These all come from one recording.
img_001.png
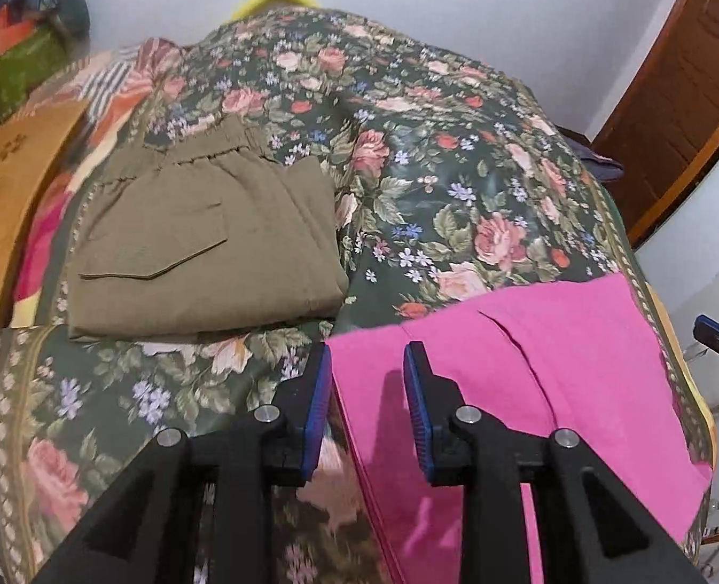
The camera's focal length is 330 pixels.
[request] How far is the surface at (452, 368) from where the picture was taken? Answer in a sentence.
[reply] The depth of the surface at (452, 368) is 16.0 cm.
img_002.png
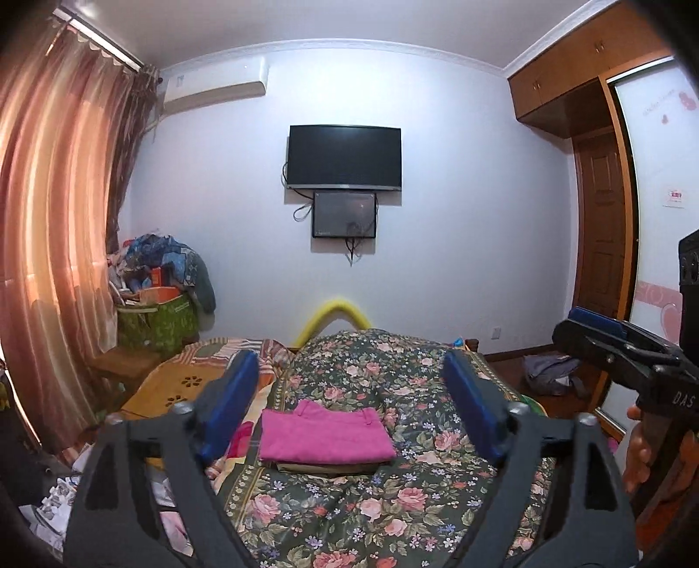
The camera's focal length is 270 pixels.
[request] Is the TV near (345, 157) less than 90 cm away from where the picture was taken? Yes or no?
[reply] no
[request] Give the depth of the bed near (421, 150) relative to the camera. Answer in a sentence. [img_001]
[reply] The bed near (421, 150) lies at roughly 29.8 cm from the camera.
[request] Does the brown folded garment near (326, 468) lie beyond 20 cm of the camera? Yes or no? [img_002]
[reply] yes
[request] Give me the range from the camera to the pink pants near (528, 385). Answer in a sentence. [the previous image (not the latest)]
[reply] Along the camera's viewing axis, the pink pants near (528, 385) are 15.7 cm out.
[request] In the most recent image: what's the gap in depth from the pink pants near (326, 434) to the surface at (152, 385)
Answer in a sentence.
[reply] The camera's distance to the surface at (152, 385) is greater than its distance to the pink pants near (326, 434) by 21.1 cm.
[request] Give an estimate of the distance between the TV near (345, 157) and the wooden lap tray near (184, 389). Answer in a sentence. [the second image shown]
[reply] The distance of the TV near (345, 157) from the wooden lap tray near (184, 389) is about 151.0 cm.
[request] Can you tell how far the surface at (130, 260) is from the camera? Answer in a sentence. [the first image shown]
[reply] The surface at (130, 260) lies at roughly 18.6 cm from the camera.
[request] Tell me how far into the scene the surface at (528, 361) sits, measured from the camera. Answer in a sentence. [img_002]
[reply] From where the picture was taken, the surface at (528, 361) is about 149.2 cm away.
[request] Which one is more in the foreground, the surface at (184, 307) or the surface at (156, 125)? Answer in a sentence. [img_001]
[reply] Between the surface at (184, 307) and the surface at (156, 125), the one closer to the camera is the surface at (184, 307).
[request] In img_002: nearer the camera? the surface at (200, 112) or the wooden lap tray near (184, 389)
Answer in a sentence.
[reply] Of the surface at (200, 112) and the wooden lap tray near (184, 389), the shallower in depth is the wooden lap tray near (184, 389).
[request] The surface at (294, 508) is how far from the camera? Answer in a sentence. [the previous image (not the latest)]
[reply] From the lens, the surface at (294, 508) is about 14.9 cm away.
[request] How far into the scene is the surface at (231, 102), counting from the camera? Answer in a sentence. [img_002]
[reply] The image puts the surface at (231, 102) at a depth of 150.1 cm.
